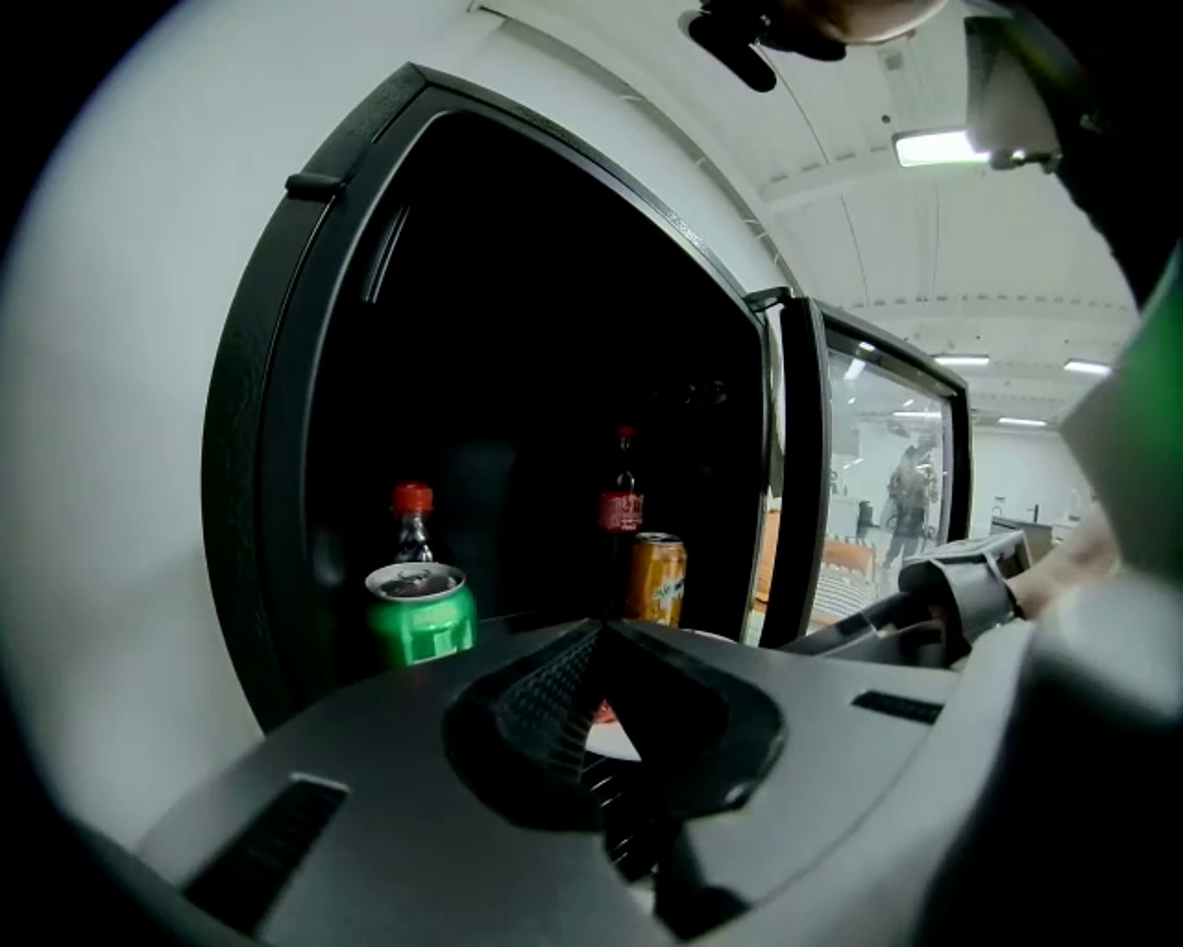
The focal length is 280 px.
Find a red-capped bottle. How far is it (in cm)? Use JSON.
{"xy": [411, 526], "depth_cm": 17.2}
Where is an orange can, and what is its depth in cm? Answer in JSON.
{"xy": [657, 578], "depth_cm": 26.1}
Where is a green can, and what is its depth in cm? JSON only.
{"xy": [420, 609], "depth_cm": 10.9}
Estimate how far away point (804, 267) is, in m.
1.794
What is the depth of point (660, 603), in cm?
25.9
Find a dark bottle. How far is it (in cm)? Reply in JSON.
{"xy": [625, 491], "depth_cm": 32.2}
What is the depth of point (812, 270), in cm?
183.7
